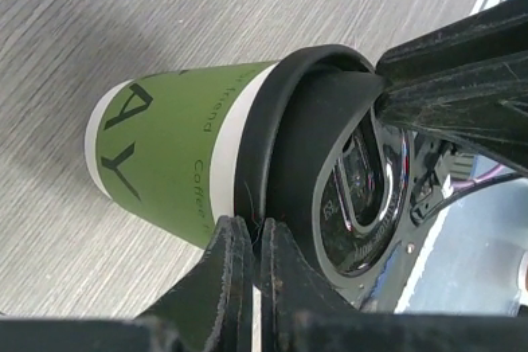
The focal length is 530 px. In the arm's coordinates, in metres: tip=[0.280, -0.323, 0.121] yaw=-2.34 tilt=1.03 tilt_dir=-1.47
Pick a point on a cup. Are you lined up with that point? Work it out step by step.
Cup: at (176, 153)
Where the gripper would land, going straight down: (183, 209)
Offset right in the image ≈ 0.003 m
Offset up in the image ≈ 0.017 m
Image right, in the arm's axes = (cos(yaw), sin(yaw)) = (cos(-2.34), sin(-2.34)) = (-0.696, -0.718)
Image up, in the arm's axes = (-sin(yaw), cos(yaw)) = (0.718, -0.696)
Move = offset right × image right + offset up × image up = 0.003 × (-0.696, -0.718) + 0.017 × (0.718, -0.696) = (0.010, -0.014) m
New position = tip + move = (0.280, -0.323) + (0.010, -0.014) = (0.290, -0.337) m
Length of the move = √(0.010² + (-0.014)²) = 0.017 m
Lined up (within 0.02 m)? 0.017 < 0.02, so yes
